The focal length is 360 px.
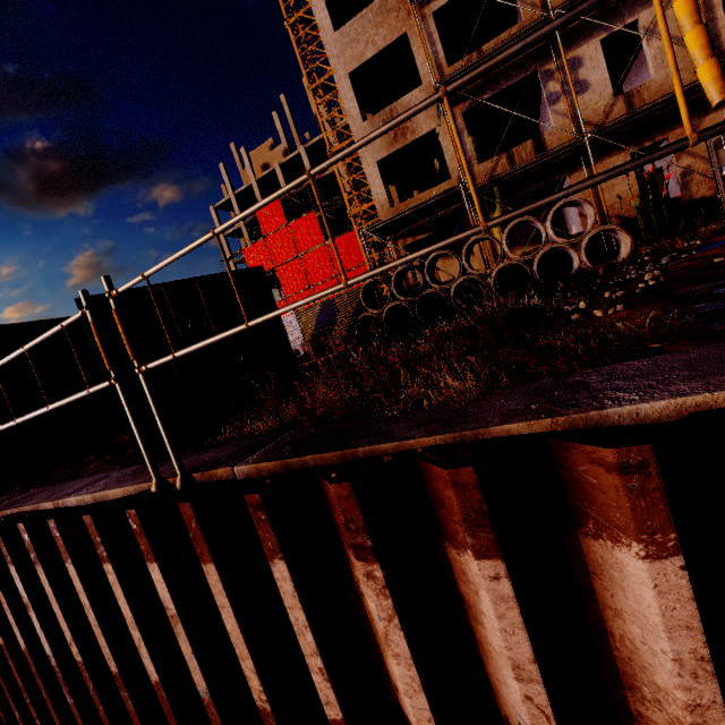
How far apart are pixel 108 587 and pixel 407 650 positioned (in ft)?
7.86

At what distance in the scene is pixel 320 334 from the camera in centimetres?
1597

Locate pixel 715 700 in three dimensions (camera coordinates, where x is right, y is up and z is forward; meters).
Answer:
(1.06, -1.01, 1.09)

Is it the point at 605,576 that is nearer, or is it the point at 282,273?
the point at 605,576

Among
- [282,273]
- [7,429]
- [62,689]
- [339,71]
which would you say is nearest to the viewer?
[62,689]

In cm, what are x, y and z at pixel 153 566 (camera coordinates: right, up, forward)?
(-126, -123, 218)

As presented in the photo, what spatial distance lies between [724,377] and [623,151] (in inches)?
642

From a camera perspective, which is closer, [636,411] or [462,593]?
[636,411]

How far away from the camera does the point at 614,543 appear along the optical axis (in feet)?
3.79

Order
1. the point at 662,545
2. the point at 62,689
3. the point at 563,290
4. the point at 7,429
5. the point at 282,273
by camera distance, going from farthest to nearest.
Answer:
the point at 282,273, the point at 563,290, the point at 7,429, the point at 62,689, the point at 662,545

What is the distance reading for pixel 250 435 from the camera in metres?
3.37

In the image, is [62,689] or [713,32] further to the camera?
[713,32]

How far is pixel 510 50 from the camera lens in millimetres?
1208

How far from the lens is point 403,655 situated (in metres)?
1.54

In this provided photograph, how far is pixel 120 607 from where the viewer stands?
106 inches

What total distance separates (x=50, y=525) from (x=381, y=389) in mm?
2620

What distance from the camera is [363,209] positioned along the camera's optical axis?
1128 inches

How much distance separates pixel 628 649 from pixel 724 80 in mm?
14304

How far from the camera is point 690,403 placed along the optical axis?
3.88 feet

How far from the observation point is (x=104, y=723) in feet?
9.77

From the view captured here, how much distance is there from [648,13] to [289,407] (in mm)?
17937

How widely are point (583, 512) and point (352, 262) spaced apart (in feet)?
138

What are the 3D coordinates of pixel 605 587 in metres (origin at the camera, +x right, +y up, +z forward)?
(0.84, -0.78, 1.25)
